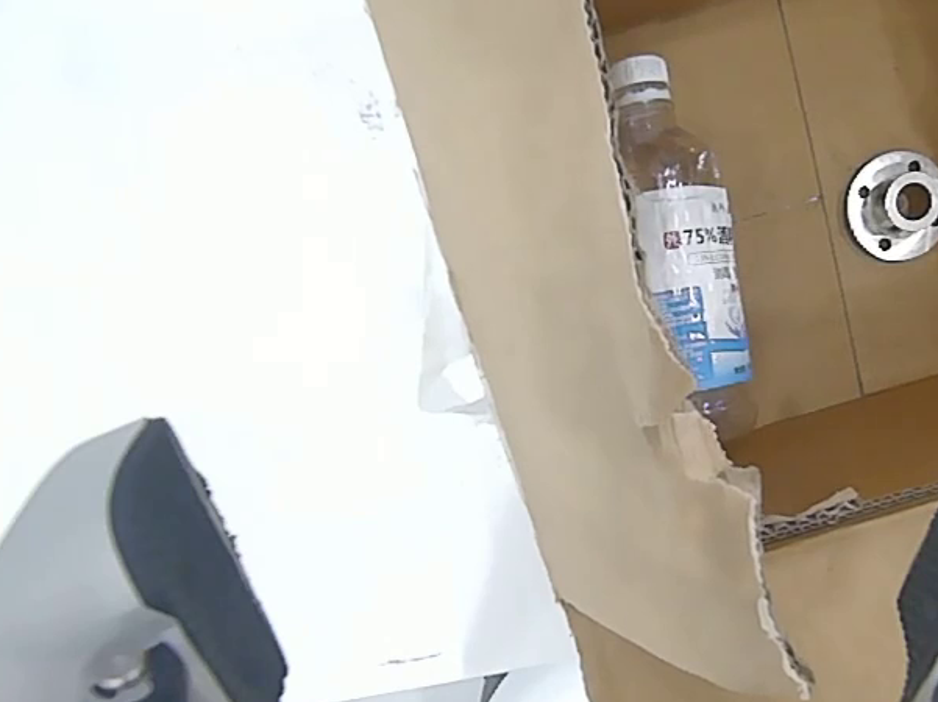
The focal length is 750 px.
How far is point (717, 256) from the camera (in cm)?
34.0
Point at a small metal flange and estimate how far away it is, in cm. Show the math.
Position in the image: (896, 200)
Edge pixels: (898, 150), (898, 262)
Apparent size = 262 − 150 = 112 px
Real size ≈ 5.8 cm
Distance = focal length × real size ÷ apparent size = 750 × 5.8 ÷ 112 = 38.8 cm
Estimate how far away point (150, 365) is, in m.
0.397
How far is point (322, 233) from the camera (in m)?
0.390
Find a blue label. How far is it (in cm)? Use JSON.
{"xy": [689, 267], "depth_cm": 33.5}
